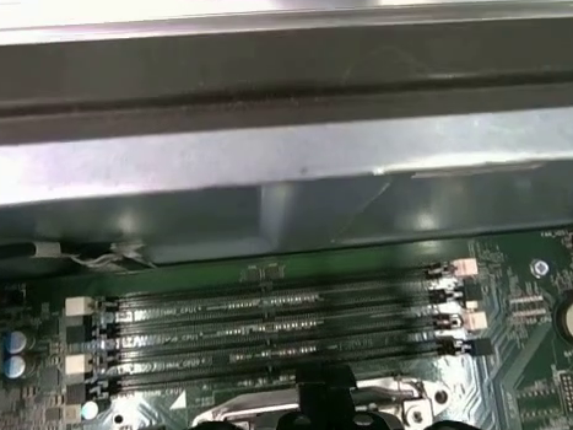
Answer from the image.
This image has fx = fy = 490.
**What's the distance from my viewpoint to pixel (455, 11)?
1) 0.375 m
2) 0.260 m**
2) 0.260 m

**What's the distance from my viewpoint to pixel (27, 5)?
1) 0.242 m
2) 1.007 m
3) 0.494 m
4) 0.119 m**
1) 0.242 m

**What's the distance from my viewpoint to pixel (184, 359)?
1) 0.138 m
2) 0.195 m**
2) 0.195 m

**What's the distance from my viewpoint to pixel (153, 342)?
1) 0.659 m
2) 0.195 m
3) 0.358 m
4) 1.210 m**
2) 0.195 m

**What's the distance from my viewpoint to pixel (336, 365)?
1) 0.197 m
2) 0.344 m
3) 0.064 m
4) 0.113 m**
1) 0.197 m

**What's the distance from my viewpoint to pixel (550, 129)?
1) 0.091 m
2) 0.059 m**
2) 0.059 m

